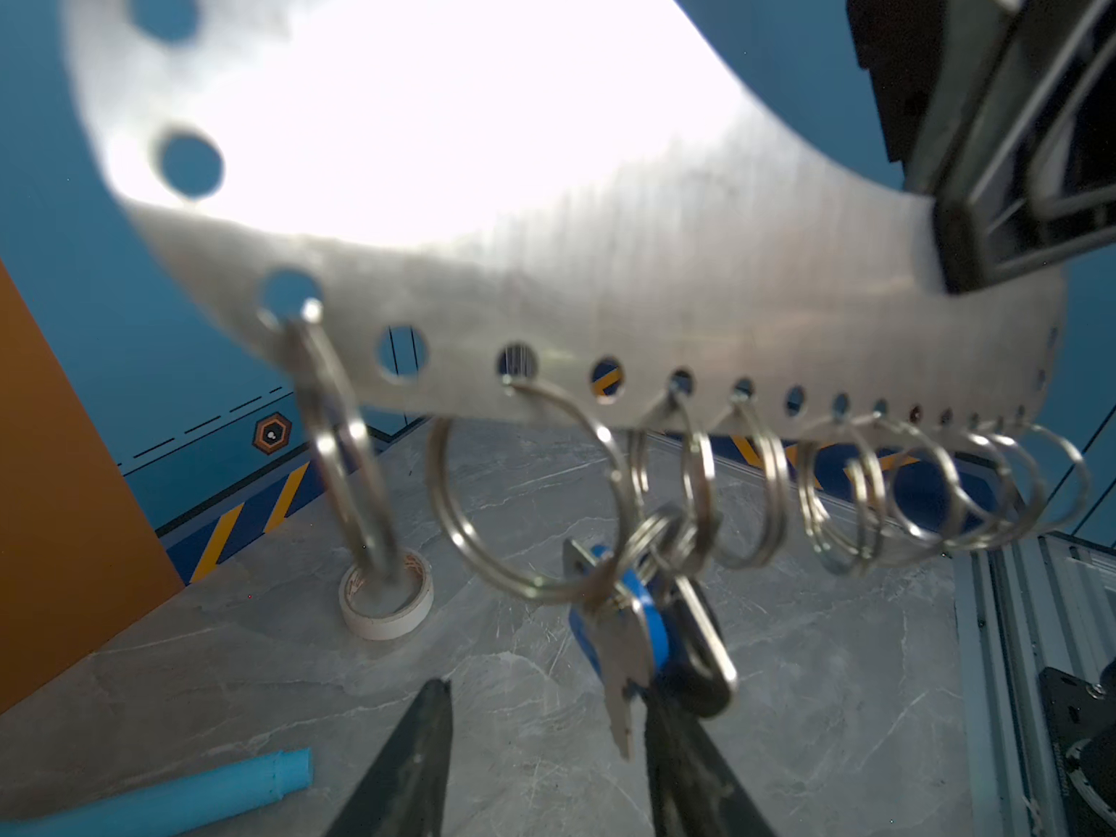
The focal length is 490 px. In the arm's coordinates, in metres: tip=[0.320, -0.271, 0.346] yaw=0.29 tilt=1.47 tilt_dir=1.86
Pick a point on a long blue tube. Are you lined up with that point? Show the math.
Long blue tube: pixel (120, 816)
Where the gripper would land if lowered straight down: (544, 709)
Gap right in the image ≈ -0.288 m
Gap up in the image ≈ 0.102 m, ignoring height (the point only appears below the landing spot because of the viewpoint)
Image right, in the arm's axes = (cos(yaw), sin(yaw)) = (cos(0.29), sin(0.29)) = (0.958, 0.286)
Image up, in the arm's axes = (-sin(yaw), cos(yaw)) = (-0.286, 0.958)
Move = gap right × image right + gap up × image up = -0.288 × (0.958, 0.286) + 0.102 × (-0.286, 0.958) = (-0.305, 0.015) m
New position = tip + move = (0.320, -0.271) + (-0.305, 0.015) = (0.015, -0.256) m
Length of the move = √((-0.305)² + 0.015²) = 0.305 m
Lined up (within 0.02 m)? 0.305 ≥ 0.02, so no
